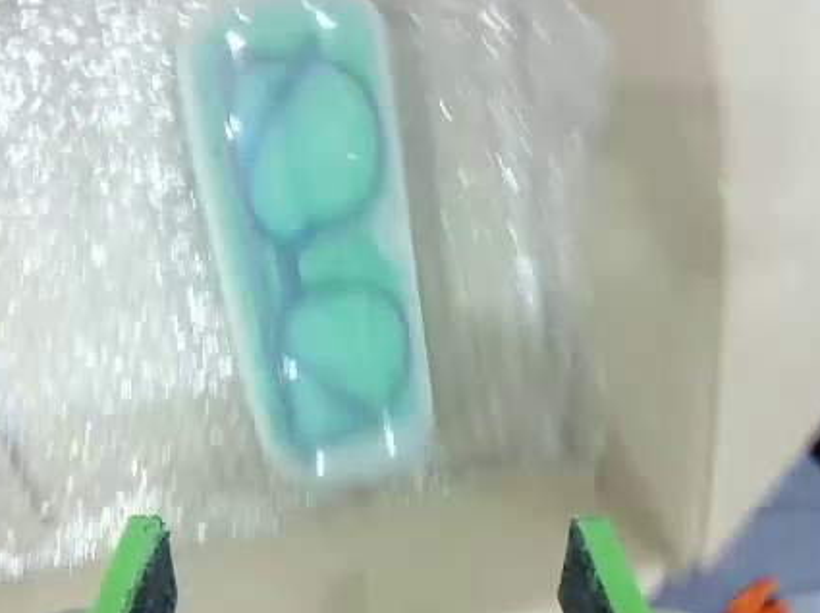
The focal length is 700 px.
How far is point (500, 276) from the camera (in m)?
0.25
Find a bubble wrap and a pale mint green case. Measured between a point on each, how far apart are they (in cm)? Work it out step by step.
Bubble wrap: pixel (12, 380), depth ≈ 25.0 cm
Pale mint green case: pixel (286, 72), depth ≈ 21.8 cm
Gap across the image ≈ 15.1 cm
Depth gap = 25.0 - 21.8 = 3.2 cm
Distance = √(gap across the image² + depth gap²) = √(15.1² + 3.2²) = 15.4 cm
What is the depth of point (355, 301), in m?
0.24
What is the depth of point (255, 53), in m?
0.22
